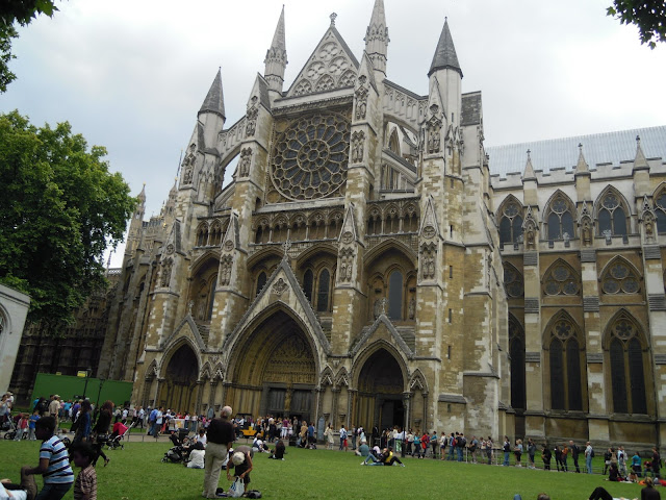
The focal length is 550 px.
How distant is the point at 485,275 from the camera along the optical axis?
26.0m

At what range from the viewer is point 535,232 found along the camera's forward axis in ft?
120

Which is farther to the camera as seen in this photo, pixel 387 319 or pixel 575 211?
pixel 575 211

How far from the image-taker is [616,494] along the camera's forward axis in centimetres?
1455

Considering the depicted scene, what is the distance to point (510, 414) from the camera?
3017cm

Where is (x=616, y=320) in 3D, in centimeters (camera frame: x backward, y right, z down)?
(-3338, 1729, 428)

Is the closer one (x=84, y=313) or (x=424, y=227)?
(x=424, y=227)

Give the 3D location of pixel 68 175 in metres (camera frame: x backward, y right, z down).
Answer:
(-28.64, -13.86, -3.89)

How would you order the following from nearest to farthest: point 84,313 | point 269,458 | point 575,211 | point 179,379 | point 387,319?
point 269,458, point 387,319, point 179,379, point 575,211, point 84,313

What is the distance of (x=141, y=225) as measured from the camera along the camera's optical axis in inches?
2702

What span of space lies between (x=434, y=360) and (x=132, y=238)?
50.7 metres

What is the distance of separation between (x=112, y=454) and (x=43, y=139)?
20420 millimetres

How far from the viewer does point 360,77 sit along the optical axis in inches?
1203

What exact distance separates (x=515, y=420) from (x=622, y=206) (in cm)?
1634

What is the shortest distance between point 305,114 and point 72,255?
15.5 m

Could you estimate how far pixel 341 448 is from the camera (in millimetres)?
23141

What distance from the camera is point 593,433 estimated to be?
3045 cm

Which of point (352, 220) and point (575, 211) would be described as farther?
point (575, 211)

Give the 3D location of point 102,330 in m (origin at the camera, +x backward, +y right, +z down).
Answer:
(-46.94, -19.77, 6.92)

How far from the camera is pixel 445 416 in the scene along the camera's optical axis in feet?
78.1

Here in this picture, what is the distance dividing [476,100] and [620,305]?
15.4 meters

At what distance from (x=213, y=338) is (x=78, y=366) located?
76.7 ft

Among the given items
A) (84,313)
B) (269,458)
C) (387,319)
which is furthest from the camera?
(84,313)
